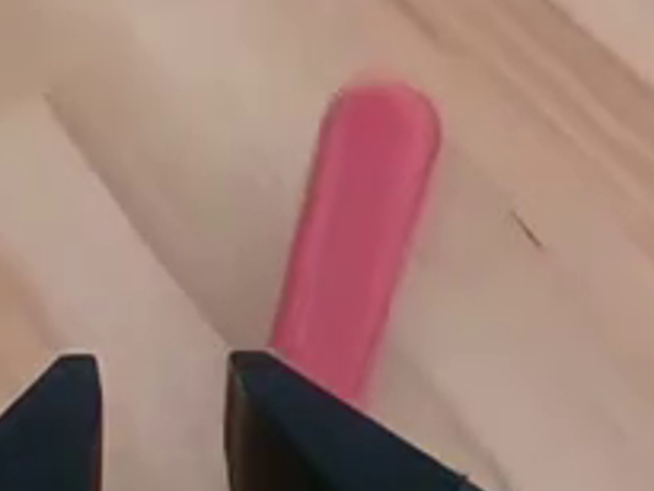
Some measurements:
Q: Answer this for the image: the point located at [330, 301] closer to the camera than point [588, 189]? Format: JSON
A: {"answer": true}
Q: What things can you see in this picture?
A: A long pink object with a rounded end and two dark gripper fingers are in view.
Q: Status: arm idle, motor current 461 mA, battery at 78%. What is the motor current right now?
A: 461 mA
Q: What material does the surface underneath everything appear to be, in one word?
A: Wood
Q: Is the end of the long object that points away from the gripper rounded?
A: Yes, it's rounded.
